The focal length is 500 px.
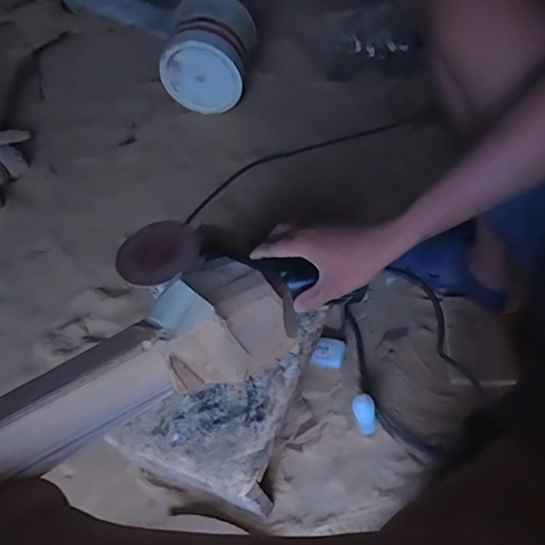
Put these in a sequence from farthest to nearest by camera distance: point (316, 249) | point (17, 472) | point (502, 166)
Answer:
point (316, 249) > point (502, 166) > point (17, 472)

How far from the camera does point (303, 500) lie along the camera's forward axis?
0.637 meters

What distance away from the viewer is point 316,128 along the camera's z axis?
3.725 ft

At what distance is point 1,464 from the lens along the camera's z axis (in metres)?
0.164

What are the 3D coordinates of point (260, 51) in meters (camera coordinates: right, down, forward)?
(-0.027, -0.533, 1.269)

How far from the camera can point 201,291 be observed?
200 mm

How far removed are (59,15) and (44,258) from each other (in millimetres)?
725

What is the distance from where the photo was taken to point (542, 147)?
42.6cm

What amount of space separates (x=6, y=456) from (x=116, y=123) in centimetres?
111.8

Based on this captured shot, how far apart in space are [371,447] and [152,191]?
651 millimetres

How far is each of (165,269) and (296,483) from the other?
335mm

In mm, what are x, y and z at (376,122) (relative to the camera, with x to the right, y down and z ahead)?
(230, -328, 1121)

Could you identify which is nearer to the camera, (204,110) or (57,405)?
(57,405)

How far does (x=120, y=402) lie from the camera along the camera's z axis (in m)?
0.185

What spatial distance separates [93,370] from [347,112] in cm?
107.5

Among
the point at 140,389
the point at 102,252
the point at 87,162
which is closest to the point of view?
the point at 140,389

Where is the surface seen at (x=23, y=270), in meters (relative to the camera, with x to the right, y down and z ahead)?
(-0.453, -0.001, 0.948)

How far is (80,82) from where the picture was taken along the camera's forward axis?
4.154ft

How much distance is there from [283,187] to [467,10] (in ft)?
1.824

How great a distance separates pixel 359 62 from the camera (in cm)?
128.3

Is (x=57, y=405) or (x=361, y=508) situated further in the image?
(x=361, y=508)

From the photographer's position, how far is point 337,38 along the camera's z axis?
4.327 feet

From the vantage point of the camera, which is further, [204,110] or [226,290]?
[204,110]
